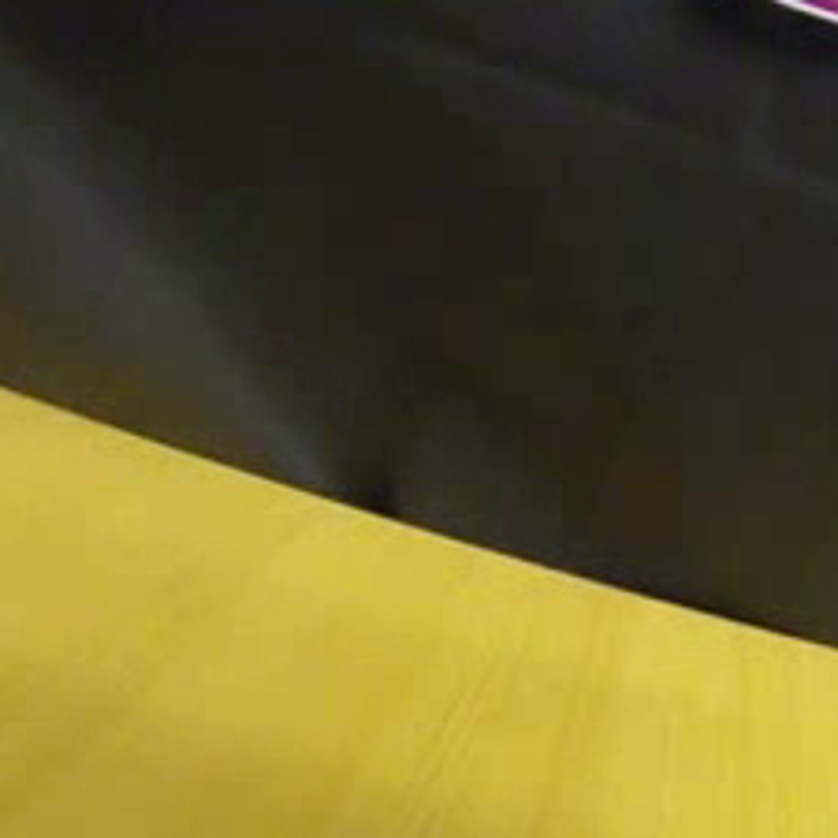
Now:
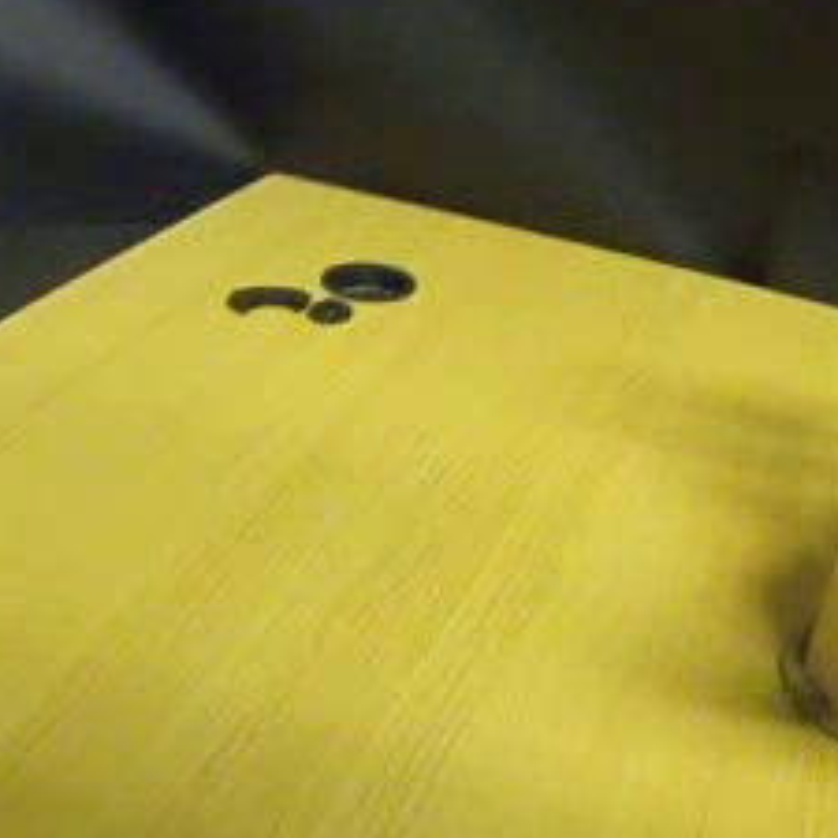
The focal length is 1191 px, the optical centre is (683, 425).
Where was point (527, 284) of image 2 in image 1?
[99, 494]
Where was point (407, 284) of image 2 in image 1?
out of view
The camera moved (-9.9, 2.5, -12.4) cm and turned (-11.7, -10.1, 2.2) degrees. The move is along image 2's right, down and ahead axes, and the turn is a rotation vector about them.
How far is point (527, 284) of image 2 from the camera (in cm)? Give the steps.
Match in image 1: (99, 494)
Lens distortion: too large to triangulate
Estimated depth: about 68.2 cm
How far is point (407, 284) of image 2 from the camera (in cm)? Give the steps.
Match in image 1: out of view, so can't triangulate
Estimated depth: about 64.7 cm
